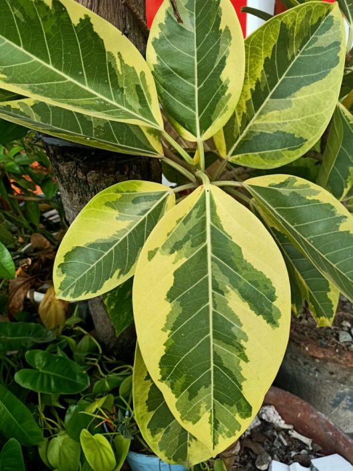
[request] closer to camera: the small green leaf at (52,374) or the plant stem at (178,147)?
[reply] plant stem
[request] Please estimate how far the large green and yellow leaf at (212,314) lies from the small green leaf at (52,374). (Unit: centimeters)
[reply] 22.8
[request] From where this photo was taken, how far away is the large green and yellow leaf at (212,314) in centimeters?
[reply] 33.3
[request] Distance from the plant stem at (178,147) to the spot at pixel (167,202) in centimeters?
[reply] 3.8
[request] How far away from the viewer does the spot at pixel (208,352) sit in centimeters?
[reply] 33.3
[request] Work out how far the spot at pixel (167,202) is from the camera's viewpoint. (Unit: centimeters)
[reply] 37.2
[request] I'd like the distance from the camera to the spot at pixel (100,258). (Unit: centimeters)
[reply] 36.1
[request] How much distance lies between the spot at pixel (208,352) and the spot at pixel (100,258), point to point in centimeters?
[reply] 9.2
